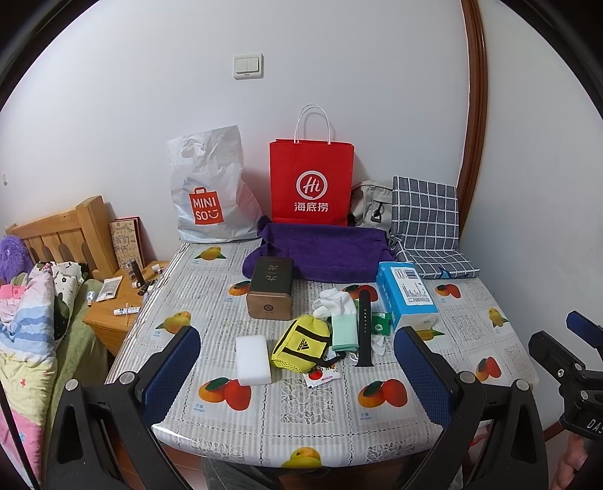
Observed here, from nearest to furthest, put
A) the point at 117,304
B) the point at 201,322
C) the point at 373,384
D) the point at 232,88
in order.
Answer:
1. the point at 373,384
2. the point at 201,322
3. the point at 232,88
4. the point at 117,304

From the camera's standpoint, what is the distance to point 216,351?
0.362 m

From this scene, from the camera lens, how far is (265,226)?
2.156 ft

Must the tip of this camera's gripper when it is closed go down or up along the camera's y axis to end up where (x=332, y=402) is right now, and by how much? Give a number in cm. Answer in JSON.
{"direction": "down", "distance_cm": 17.5}

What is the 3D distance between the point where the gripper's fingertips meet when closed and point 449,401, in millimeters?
92

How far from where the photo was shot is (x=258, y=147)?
2.157ft

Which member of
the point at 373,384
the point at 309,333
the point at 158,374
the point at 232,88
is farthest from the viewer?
the point at 232,88

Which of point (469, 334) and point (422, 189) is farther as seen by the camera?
point (422, 189)

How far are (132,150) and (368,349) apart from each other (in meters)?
0.938

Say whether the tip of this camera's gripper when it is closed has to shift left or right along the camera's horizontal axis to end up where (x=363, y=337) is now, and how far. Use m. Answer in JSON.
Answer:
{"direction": "right", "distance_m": 0.109}

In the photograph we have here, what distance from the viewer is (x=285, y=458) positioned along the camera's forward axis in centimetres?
22.5

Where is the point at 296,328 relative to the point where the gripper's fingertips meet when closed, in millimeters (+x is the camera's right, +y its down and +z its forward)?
(-1, 77, 252)

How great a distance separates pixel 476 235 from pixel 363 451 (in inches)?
32.44

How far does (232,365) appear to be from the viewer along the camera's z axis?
13.54 inches

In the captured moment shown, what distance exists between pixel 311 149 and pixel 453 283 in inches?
20.69

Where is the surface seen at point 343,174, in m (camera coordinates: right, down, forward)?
(0.124, -0.240, 0.595)

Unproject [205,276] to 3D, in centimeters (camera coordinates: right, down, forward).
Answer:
(-22.0, 3.5, 52.5)

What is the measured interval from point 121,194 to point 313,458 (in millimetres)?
1015

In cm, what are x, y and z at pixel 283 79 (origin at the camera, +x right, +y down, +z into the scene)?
(-4.2, -54.6, 53.4)

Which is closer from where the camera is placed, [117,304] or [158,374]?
[158,374]

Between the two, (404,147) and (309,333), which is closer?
(309,333)

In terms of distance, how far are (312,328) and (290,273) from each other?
0.384ft

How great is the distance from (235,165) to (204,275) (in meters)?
0.276

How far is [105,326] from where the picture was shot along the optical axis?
55.5 centimetres

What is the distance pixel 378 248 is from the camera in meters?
0.591

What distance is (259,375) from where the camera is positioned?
30.7 centimetres

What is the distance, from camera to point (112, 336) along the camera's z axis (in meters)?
0.579
